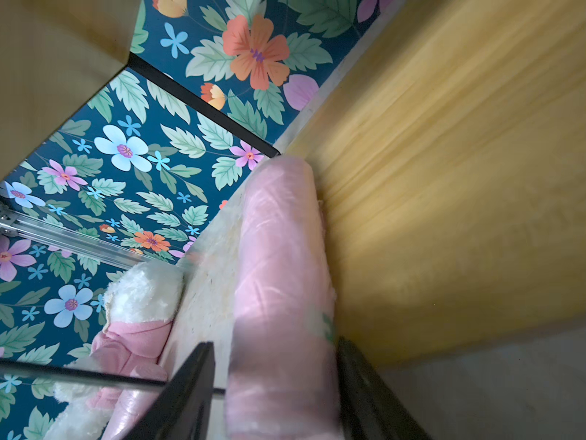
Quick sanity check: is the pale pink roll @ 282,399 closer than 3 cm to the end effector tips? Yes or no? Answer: yes
